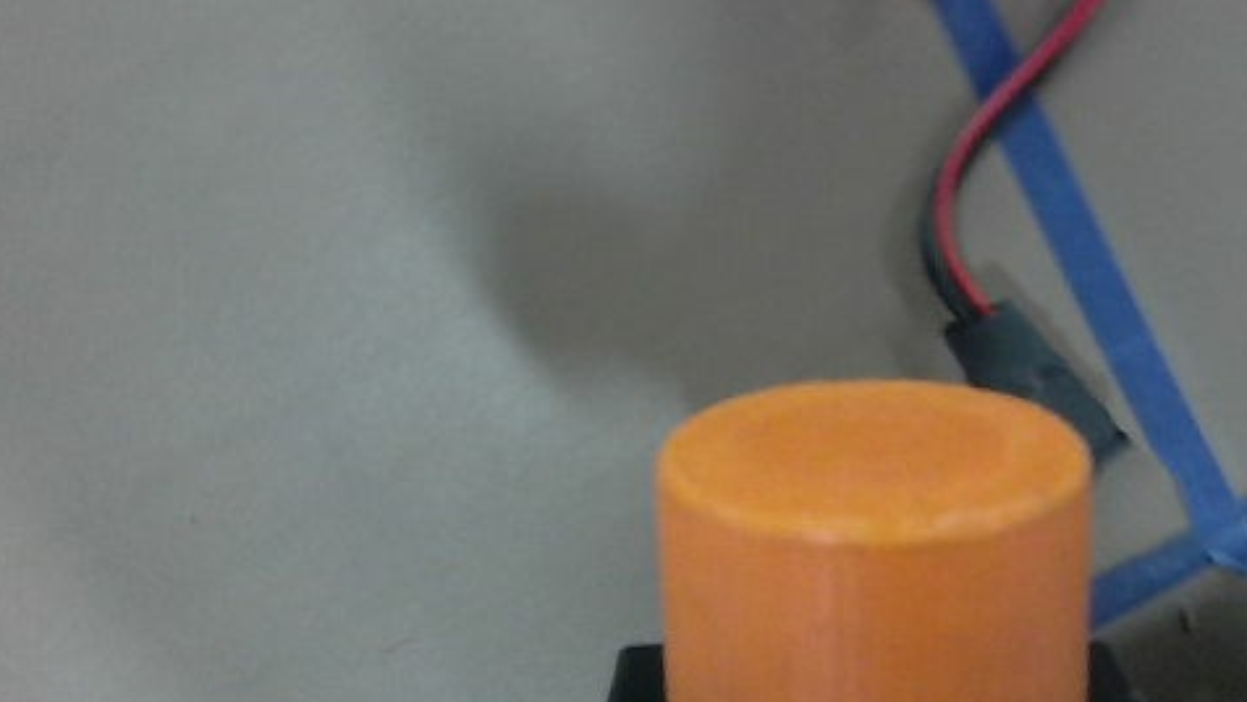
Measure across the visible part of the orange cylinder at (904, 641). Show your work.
Actual size ≈ 4.7 cm
Endpoints: (666, 641), (1085, 641)
Size in the image = 1085 - 666 = 419 px
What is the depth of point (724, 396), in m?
0.224
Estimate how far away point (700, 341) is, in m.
0.222
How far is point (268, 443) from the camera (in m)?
0.219
